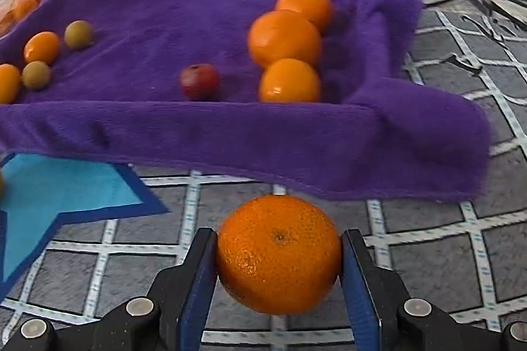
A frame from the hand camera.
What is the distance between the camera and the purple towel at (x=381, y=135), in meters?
I'd estimate 0.147 meters.
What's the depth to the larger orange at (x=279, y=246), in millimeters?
It's roughly 103 millimeters from the lens.
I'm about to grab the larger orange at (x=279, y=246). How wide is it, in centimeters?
Maybe 3.7 centimeters.
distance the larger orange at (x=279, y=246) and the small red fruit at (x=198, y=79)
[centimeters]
About 12.6 centimeters, straight-line.
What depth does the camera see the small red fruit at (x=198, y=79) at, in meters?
About 0.199 meters.
